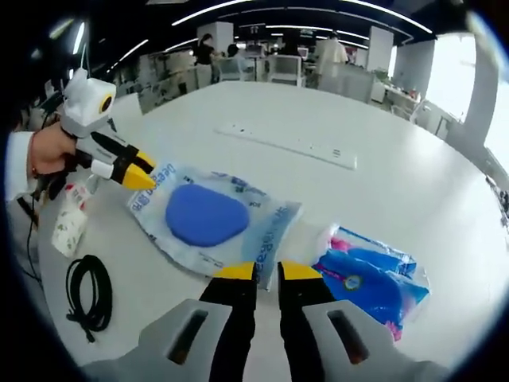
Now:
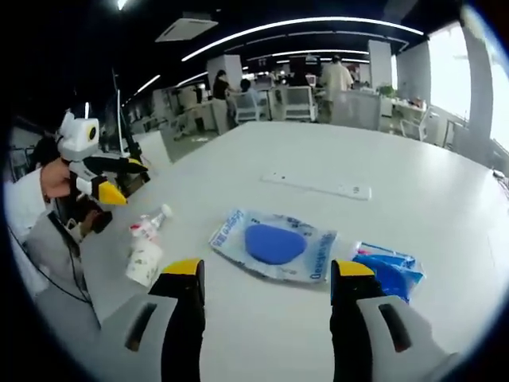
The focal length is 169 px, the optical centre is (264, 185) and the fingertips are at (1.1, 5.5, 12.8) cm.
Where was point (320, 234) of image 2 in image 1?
[273, 206]
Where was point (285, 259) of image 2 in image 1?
[214, 240]
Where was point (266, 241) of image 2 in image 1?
[193, 209]
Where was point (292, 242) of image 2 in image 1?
[229, 214]
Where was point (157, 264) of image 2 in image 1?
[80, 231]
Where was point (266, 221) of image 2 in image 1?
[201, 181]
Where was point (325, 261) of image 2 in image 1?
[271, 252]
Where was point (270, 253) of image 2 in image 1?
[194, 228]
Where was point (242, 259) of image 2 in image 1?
[155, 233]
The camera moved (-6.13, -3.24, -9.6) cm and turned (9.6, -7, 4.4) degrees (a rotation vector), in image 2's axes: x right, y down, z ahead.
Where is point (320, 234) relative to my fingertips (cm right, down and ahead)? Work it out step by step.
Same point in image 1: (273, 206)
Lens distortion: too large to triangulate
Estimated depth ≈ 27.4 cm
Right of the camera ≈ 9.8 cm
Down from the camera ≈ 8.5 cm
From the fingertips = (right, down, depth) − fingertips = (9.8, 8.5, 27.4) − (1.1, 5.5, 12.8) = (8.7, 3.0, 14.6) cm
Would closing now pinch that exact spot? no
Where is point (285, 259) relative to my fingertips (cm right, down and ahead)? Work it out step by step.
Same point in image 1: (214, 240)
Lens distortion: too large to triangulate
Estimated depth ≈ 24.5 cm
Right of the camera ≈ 3.3 cm
Down from the camera ≈ 11.6 cm
From the fingertips = (right, down, depth) − fingertips = (3.3, 11.6, 24.5) − (1.1, 5.5, 12.8) = (2.2, 6.1, 11.7) cm
Would closing now pinch that exact spot? no
